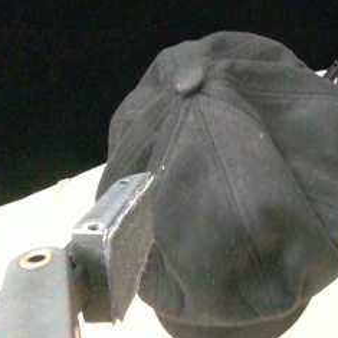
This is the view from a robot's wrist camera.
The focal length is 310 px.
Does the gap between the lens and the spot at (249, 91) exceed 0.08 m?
yes
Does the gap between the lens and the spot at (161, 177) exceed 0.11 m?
yes
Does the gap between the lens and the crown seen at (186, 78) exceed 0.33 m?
no
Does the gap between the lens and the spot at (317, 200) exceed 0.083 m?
yes
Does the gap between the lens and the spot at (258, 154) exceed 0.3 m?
no
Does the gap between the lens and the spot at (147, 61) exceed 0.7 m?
yes
